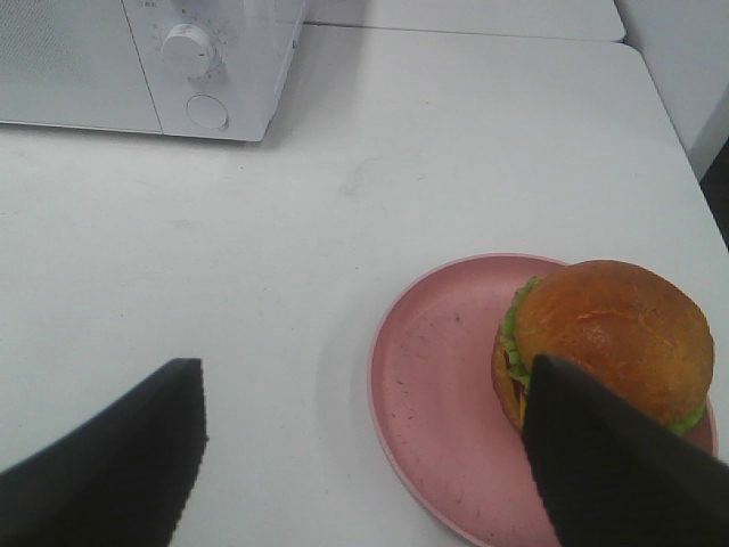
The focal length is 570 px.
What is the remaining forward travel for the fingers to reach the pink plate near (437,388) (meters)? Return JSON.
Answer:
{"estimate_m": 0.221}
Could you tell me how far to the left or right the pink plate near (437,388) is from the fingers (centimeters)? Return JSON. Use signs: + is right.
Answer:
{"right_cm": 5.4}
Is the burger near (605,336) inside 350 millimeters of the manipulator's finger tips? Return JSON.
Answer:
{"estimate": true}
